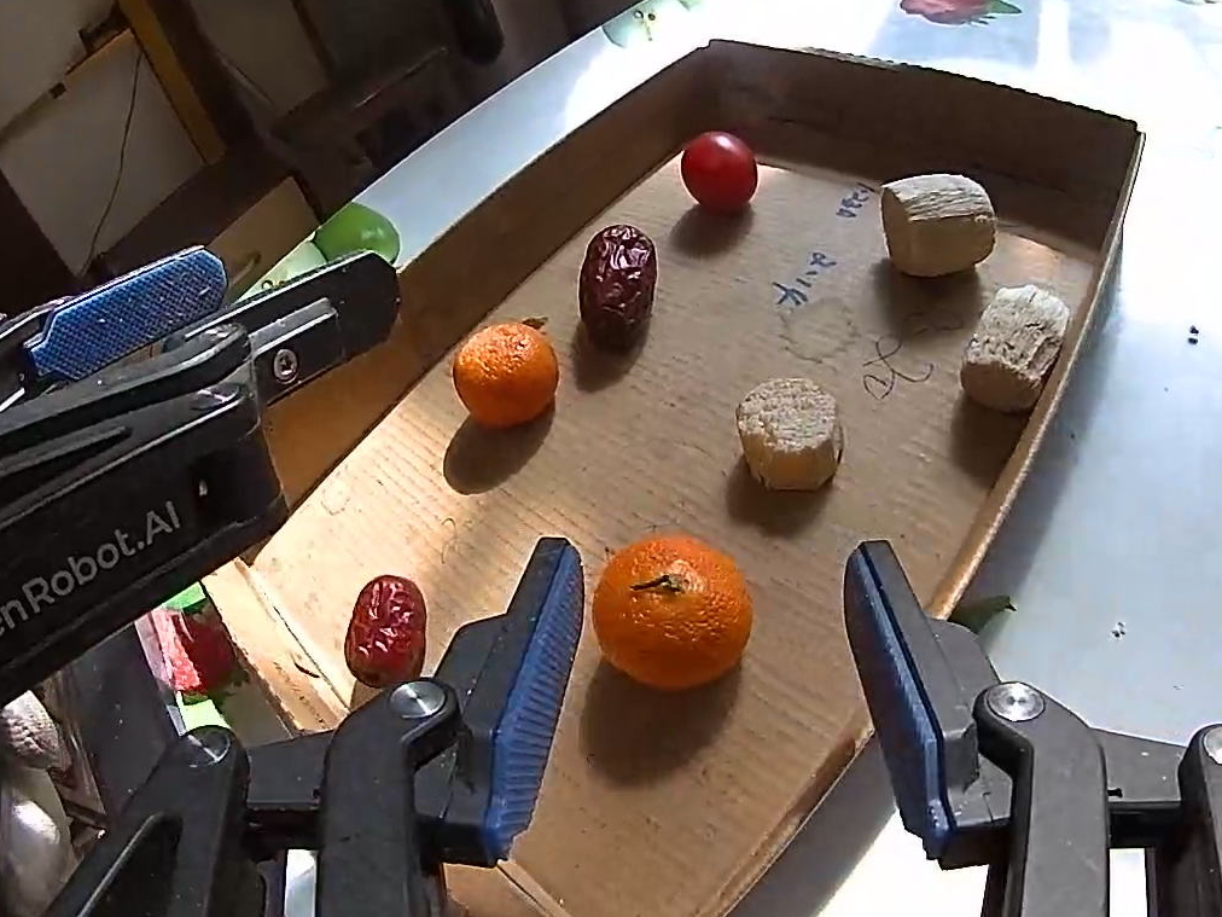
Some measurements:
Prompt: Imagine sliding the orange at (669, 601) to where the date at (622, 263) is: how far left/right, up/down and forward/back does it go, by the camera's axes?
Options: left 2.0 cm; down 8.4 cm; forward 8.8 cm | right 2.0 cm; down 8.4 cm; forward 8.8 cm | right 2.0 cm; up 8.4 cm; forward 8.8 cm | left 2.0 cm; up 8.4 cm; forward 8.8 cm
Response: left 2.0 cm; up 8.4 cm; forward 8.8 cm

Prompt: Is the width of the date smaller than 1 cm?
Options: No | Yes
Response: No

